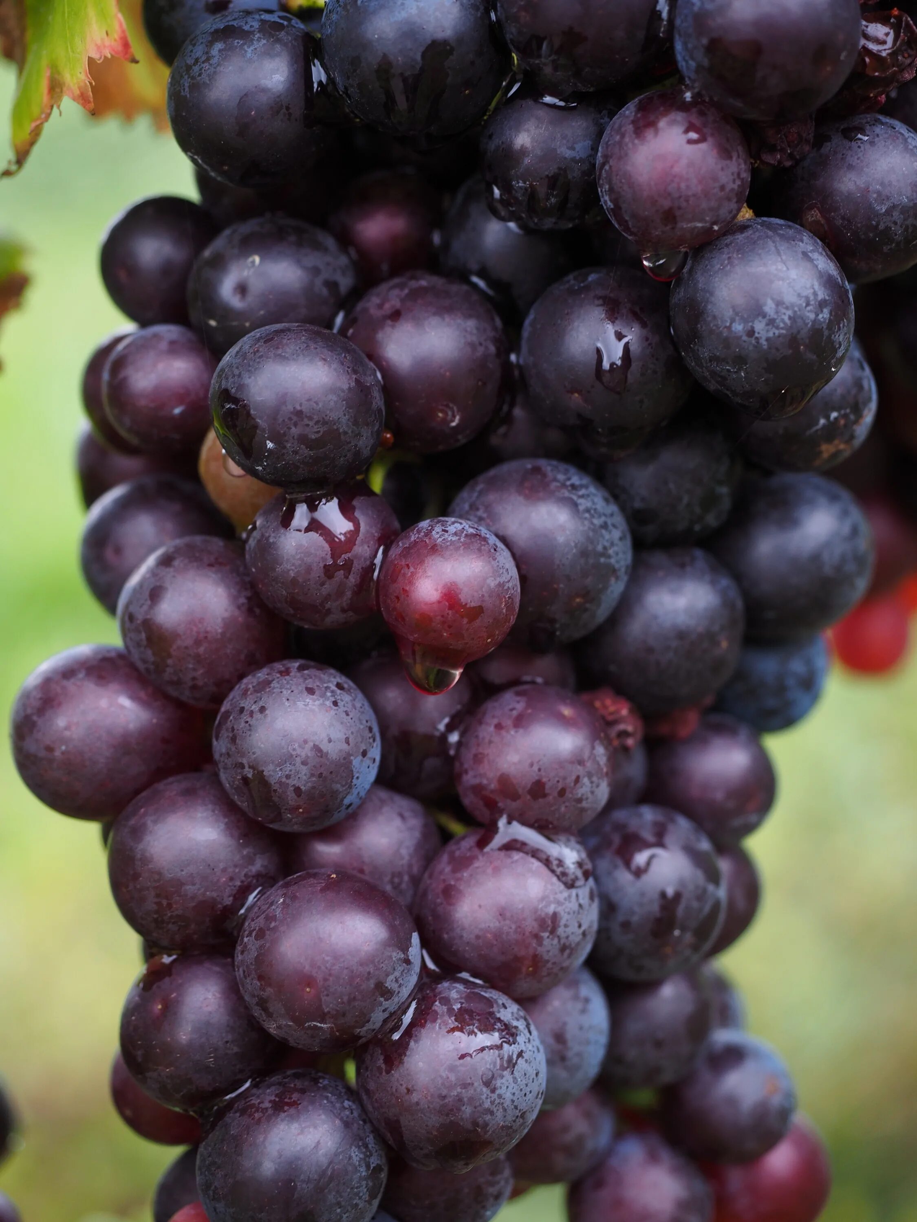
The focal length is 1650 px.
Prompt: How wide is the single grape berry at pixel (762, 315), so I know how far to open the claw?
Response: It's about 1.7 cm across.

Prompt: Tell me if the purple grape at pixel (452, 1078) is wider than 0.7 cm. Return a boolean.
Response: True

Prompt: Depth reading at the purple grape at pixel (452, 1078)?
Response: That's 14.9 cm.

